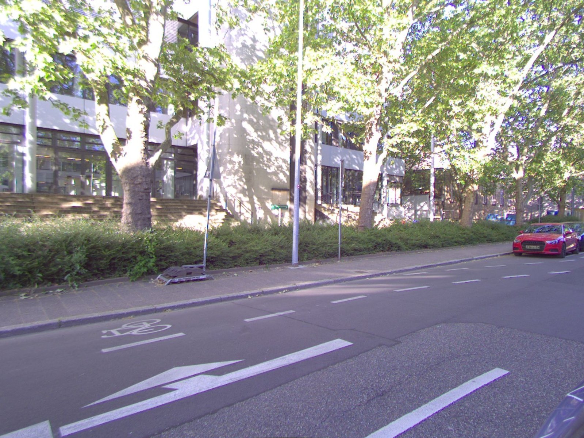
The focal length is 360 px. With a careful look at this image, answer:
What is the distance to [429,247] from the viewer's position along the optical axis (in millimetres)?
16133

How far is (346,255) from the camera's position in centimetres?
1240

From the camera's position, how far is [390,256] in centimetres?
1322

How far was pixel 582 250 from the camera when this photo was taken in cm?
1659

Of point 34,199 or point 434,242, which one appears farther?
point 434,242

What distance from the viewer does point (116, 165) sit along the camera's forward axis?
850cm

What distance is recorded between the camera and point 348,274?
377 inches

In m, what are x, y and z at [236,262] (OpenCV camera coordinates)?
(-1.48, 1.13, 9.62)

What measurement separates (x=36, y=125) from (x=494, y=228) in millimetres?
25376

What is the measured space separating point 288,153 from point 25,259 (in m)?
15.7

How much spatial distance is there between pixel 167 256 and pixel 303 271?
3486 millimetres

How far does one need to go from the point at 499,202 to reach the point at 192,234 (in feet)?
206

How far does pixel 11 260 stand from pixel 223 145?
1344 centimetres

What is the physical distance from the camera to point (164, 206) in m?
16.1

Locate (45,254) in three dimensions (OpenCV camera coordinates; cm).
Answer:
(-469, 64, 683)

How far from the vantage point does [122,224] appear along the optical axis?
7.97 m

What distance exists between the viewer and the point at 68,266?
730cm

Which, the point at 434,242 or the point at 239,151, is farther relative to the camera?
the point at 239,151

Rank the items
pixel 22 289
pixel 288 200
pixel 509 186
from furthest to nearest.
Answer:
1. pixel 509 186
2. pixel 288 200
3. pixel 22 289

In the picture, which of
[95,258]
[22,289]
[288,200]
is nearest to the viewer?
[22,289]

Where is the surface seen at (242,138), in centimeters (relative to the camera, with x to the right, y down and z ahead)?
(-264, -411, 1906)

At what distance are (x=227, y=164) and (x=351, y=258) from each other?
9.49m

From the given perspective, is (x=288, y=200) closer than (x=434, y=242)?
No
